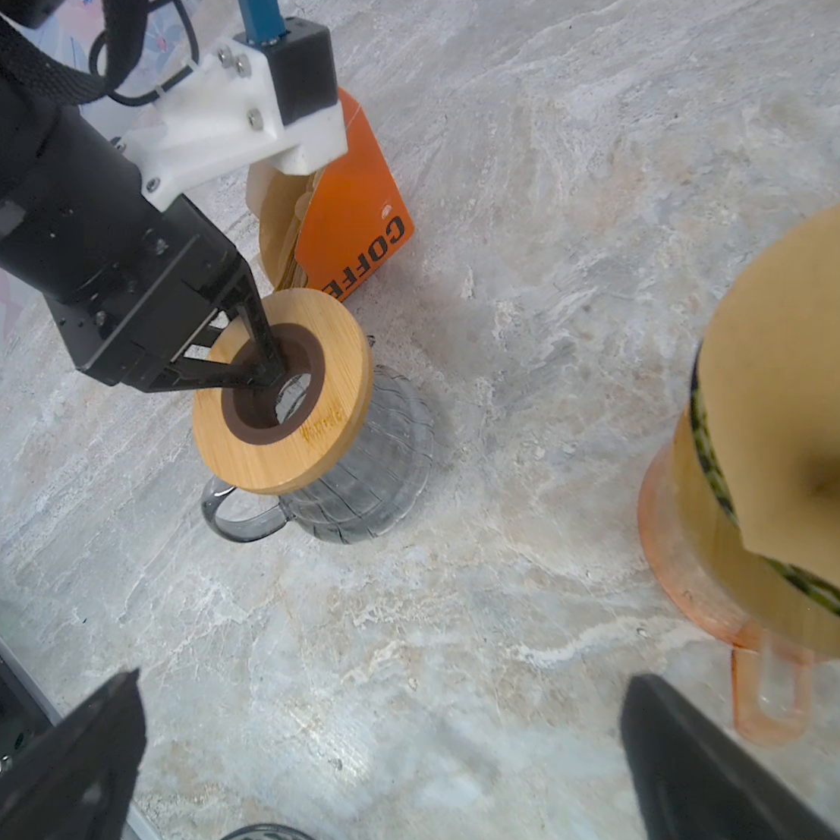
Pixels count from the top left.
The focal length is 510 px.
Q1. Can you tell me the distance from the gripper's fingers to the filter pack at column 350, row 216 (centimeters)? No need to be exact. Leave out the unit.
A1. 29

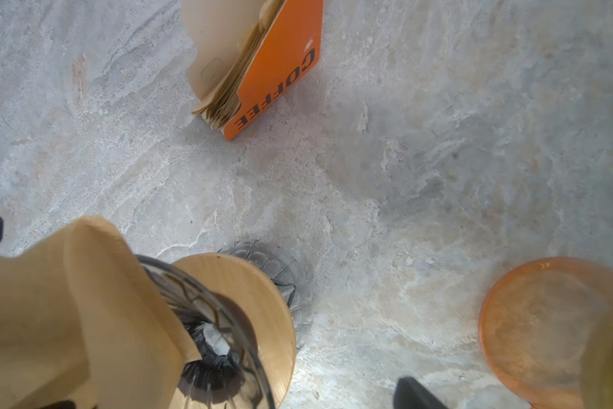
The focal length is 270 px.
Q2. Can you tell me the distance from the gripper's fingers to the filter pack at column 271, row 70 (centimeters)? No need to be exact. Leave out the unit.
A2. 20

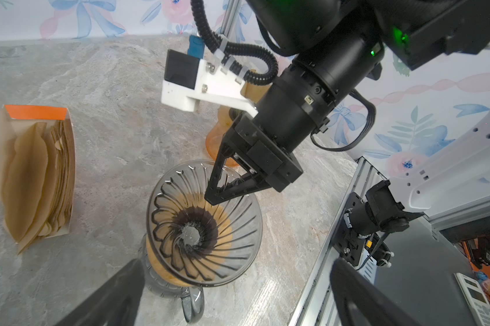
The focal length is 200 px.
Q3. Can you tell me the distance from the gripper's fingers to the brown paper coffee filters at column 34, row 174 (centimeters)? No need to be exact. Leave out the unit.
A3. 28

